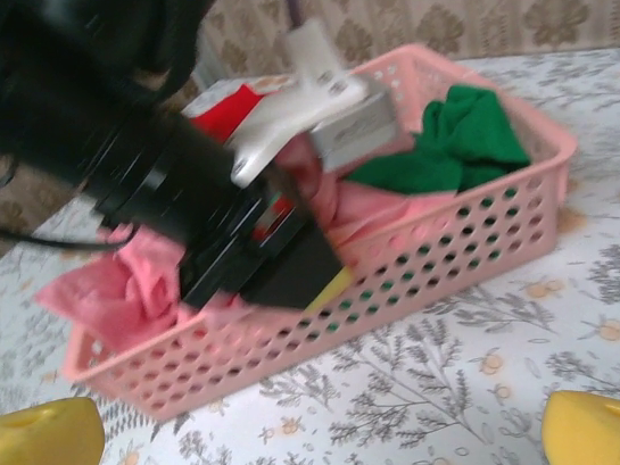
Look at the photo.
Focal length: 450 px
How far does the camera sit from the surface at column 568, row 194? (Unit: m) 0.335
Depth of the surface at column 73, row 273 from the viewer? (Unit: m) 0.326
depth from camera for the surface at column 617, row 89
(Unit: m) 0.405
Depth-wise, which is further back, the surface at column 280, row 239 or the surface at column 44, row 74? surface at column 280, row 239
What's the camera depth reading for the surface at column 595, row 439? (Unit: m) 0.076
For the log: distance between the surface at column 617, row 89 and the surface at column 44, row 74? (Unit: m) 0.457
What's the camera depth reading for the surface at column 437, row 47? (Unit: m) 0.611
